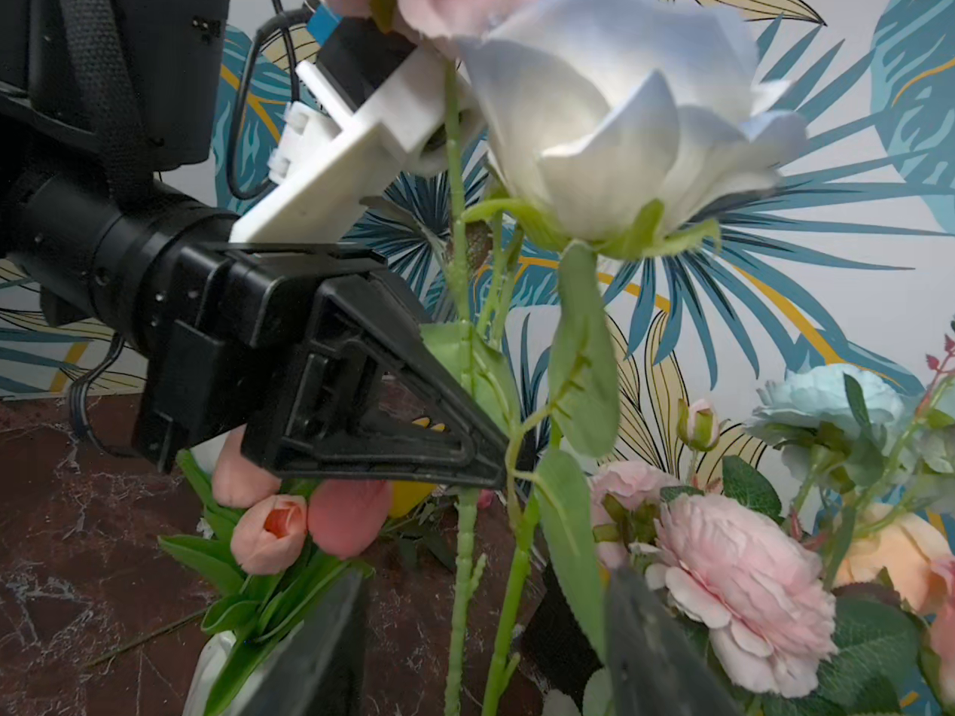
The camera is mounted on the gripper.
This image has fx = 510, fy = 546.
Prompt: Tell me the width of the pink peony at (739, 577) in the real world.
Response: 1.9 inches

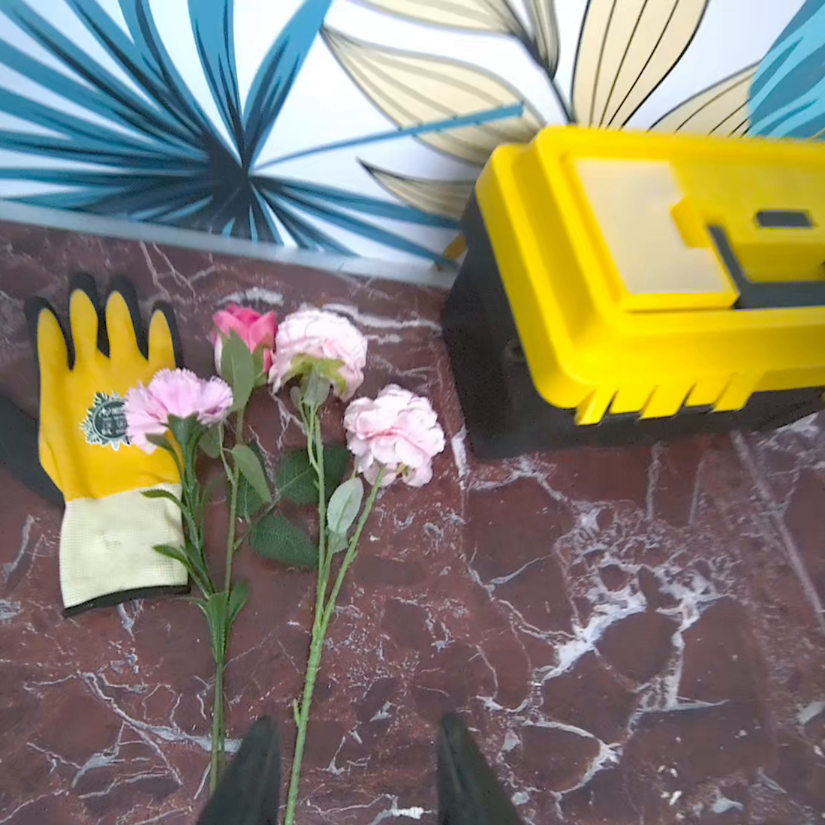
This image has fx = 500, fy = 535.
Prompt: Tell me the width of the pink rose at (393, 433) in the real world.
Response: 2.7 inches

